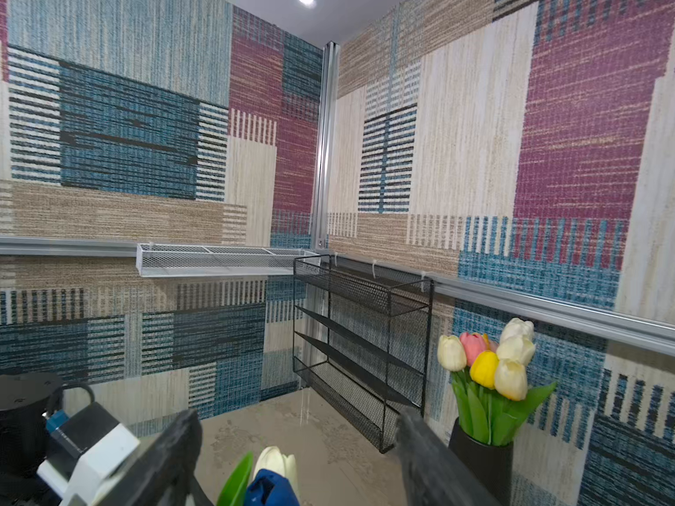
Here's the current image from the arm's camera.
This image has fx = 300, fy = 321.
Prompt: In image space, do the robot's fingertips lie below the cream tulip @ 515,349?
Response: yes

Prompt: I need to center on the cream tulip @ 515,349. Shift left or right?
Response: right

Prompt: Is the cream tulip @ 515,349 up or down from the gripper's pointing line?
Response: down

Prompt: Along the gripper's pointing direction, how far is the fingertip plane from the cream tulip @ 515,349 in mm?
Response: around 210 mm

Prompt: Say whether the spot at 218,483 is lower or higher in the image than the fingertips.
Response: lower

